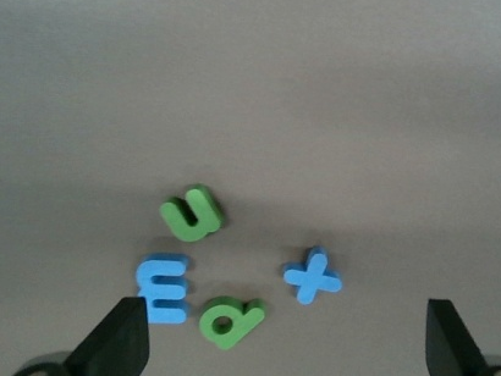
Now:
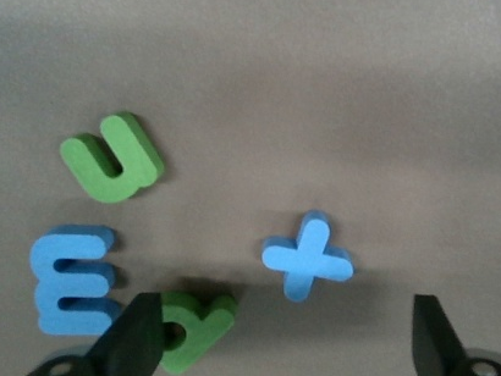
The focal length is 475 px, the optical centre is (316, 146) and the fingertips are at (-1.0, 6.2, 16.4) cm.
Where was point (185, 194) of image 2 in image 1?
[235, 235]
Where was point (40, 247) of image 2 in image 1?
[143, 267]
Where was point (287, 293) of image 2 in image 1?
[299, 299]
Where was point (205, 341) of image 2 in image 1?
[245, 328]
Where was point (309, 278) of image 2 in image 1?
[313, 290]
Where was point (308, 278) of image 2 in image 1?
[313, 290]
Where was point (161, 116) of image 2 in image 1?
[222, 186]
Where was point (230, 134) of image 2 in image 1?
[265, 198]
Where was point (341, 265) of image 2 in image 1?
[334, 282]
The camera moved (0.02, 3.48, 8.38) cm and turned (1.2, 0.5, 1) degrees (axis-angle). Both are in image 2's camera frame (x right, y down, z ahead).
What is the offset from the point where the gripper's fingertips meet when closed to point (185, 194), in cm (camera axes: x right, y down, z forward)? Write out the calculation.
Same point in image 1: (235, 235)
Lens distortion: small
Corrected for the turn = (235, 235) rotated by (-1.2, -0.5, -1) degrees = (232, 247)
Parallax in y = 247 - 194 = 53 px
Pixels from centre = 247 - 146 = 101 px
Depth = (focal length * move down - pixels from centre * move ahead) / parallax = (475 * 3.48 - 101 * 8.38) / 53 = (1653 - 846.38) / 53 = 806.62 / 53 = 15.2 cm
Right of the camera = (x - centre x) * depth / focal length = (185 - 316) * 15.2 / 475 = -4.2 cm
Down from the camera = (y - centre y) * depth / focal length = (194 - 146) * 15.2 / 475 = 1.5 cm
From the fingertips = (right, down, depth) - fingertips = (-4.2, 1.5, 15.2) - (-1.0, 6.2, 16.4) = (-3.2, -4.7, -1.2) cm
Would closing now pinch that exact spot? no
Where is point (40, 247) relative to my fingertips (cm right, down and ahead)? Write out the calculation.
Same point in image 1: (143, 267)
Lens distortion: small
Corrected for the turn = (143, 267) rotated by (-1.2, -0.5, -1) degrees = (140, 281)
Parallax in x = 140 - 40 = 100 px
Pixels from centre = 140 - 316 = -176 px
Depth = (focal length * move right - pixels from centre * move ahead) / parallax = (475 * 0.02 - (-176) * 8.38) / 100 = (9.5 - (-1474.88)) / 100 = 1484.38 / 100 = 14.8 cm
Right of the camera = (x - centre x) * depth / focal length = (40 - 316) * 14.8 / 475 = -8.6 cm
Down from the camera = (y - centre y) * depth / focal length = (247 - 146) * 14.8 / 475 = 3.1 cm
From the fingertips = (right, down, depth) - fingertips = (-8.6, 3.1, 14.8) - (-1.0, 6.2, 16.4) = (-7.6, -3.1, -1.6) cm
Would closing now pinch that exact spot? no
